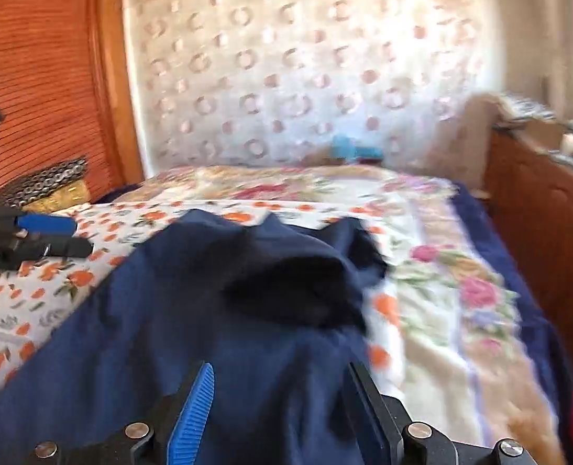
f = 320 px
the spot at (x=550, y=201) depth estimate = 115.1 cm
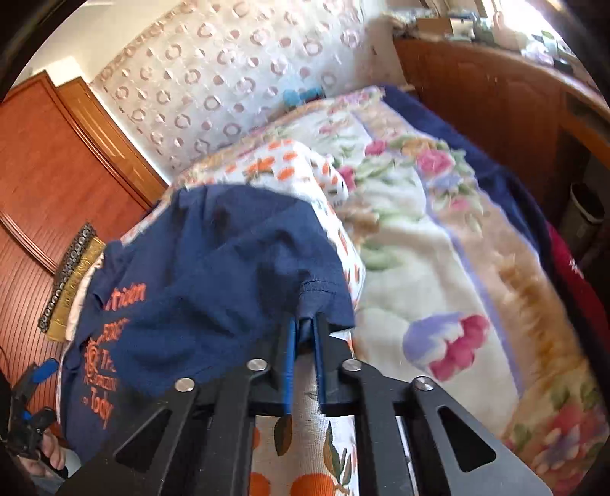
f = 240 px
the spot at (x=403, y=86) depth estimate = 138.4 cm
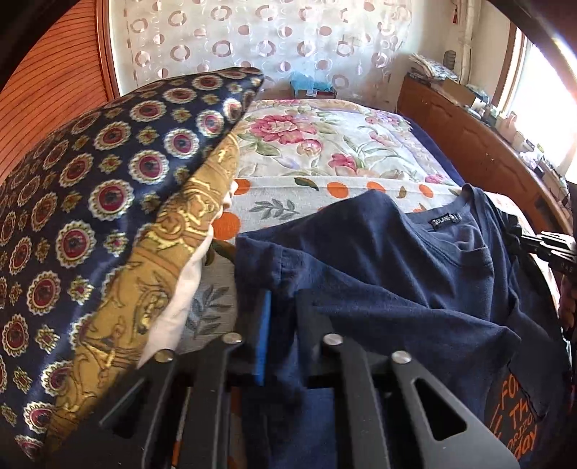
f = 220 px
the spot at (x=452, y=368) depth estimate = 8.4 cm
